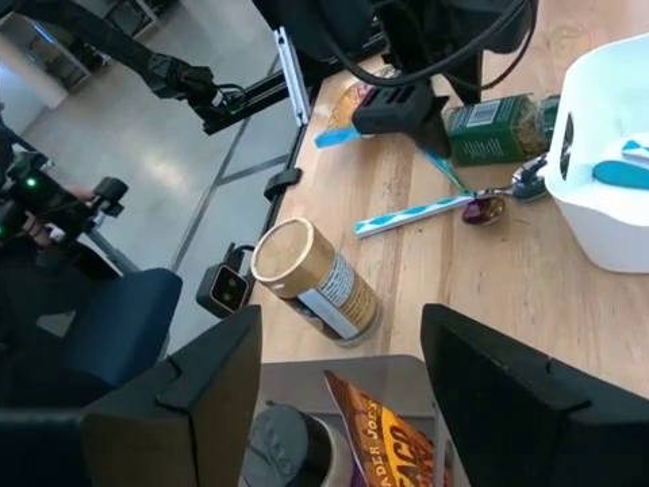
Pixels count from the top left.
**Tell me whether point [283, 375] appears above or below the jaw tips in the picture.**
below

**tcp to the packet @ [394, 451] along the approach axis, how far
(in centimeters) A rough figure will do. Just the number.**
6

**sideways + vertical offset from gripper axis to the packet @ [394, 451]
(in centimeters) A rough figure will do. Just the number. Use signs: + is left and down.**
[-4, 11]

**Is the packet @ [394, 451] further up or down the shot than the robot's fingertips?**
down

